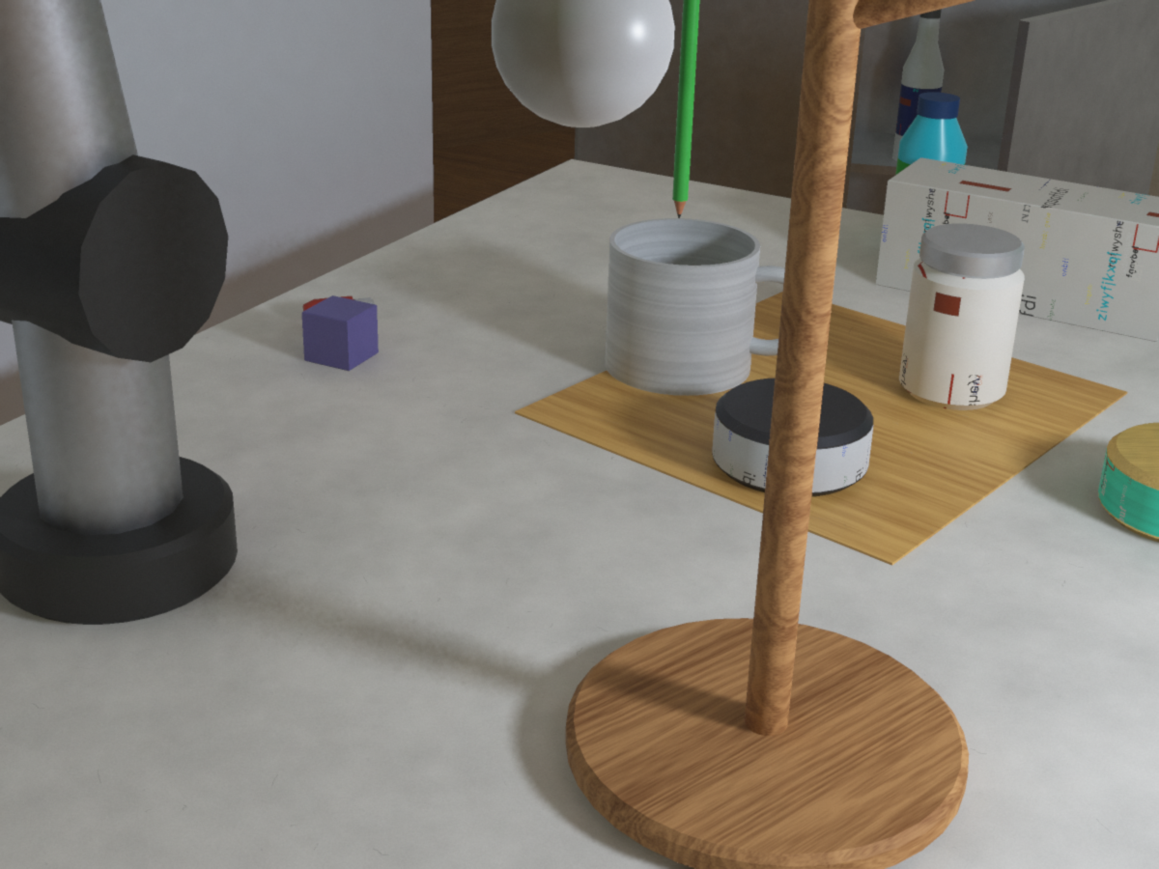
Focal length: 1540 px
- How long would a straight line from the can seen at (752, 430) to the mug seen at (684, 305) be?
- 124 millimetres
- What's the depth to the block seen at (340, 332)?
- 937 millimetres
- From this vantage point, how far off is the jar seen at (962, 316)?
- 884 millimetres
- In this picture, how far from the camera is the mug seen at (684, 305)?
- 898 millimetres
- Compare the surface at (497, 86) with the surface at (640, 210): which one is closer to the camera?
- the surface at (640, 210)
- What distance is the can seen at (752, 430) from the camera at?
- 803 millimetres
